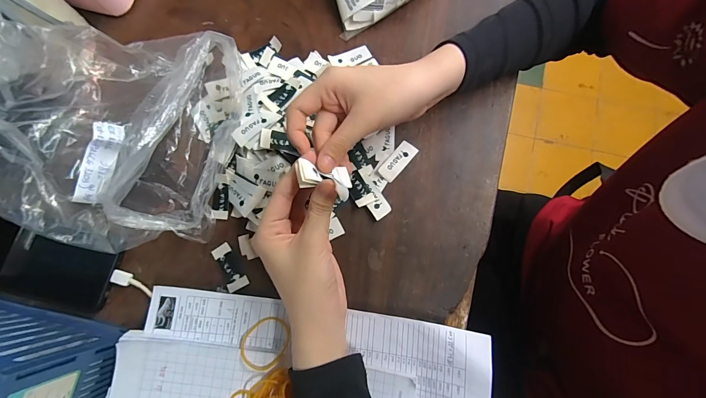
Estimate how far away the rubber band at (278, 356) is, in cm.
28.4
